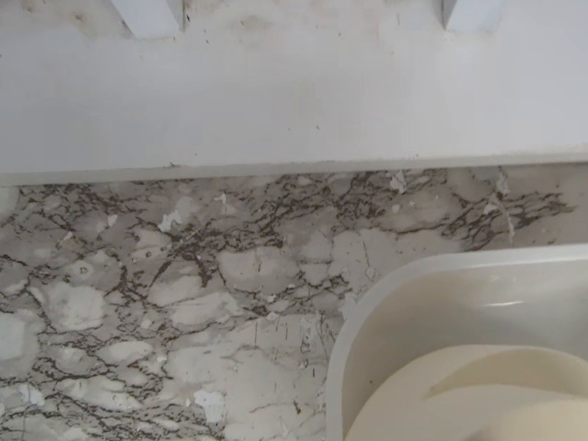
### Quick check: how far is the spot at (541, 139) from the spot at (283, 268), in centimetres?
14.4 centimetres

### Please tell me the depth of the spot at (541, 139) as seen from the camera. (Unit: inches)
9.2 inches

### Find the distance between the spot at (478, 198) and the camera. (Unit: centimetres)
24.7 centimetres

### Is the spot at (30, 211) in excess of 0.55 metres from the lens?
no

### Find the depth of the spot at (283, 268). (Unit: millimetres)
245 millimetres

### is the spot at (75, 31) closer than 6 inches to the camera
no

